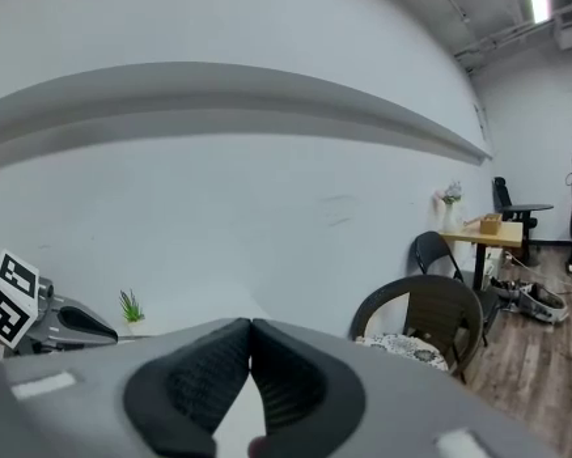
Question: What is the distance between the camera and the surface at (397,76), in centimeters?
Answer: Approx. 88.9 centimeters.

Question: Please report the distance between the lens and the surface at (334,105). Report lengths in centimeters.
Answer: Approx. 82.3 centimeters.

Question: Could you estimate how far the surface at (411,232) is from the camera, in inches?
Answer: Approx. 46.9 inches.

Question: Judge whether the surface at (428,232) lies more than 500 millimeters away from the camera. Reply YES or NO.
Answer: YES.

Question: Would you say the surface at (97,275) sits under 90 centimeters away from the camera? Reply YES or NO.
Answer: YES.

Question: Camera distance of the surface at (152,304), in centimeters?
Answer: Approx. 51.5 centimeters.

